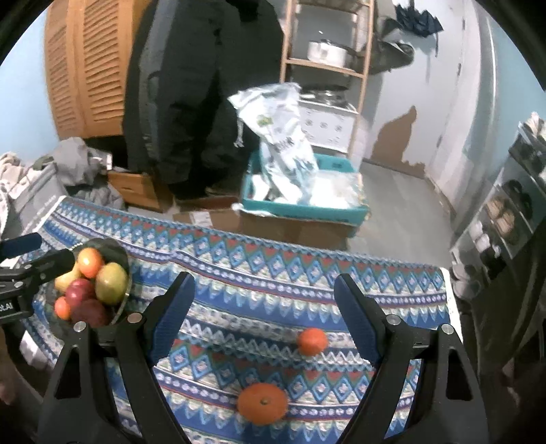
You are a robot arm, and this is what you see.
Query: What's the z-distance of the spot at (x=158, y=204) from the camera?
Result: 91.5 cm
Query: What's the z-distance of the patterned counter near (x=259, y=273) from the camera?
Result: 37.1 cm
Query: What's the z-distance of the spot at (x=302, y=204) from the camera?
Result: 58.0 cm
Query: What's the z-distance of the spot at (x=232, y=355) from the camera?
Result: 27.0 cm
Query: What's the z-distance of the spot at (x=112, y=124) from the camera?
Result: 65.1 cm
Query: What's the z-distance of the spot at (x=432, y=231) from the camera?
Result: 101.8 cm
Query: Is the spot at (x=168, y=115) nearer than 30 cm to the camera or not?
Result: nope
